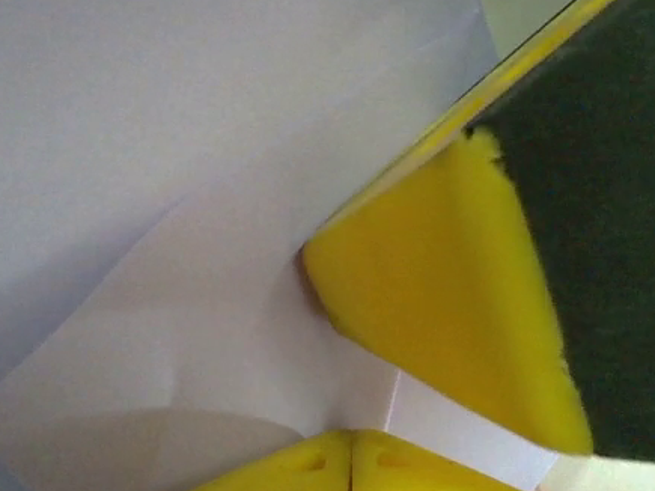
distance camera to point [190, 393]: 0.078 m
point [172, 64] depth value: 0.072 m
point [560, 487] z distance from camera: 0.133 m
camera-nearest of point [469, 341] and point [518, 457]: Point [469, 341]
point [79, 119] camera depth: 0.066 m
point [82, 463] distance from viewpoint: 0.071 m
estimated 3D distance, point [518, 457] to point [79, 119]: 0.105 m
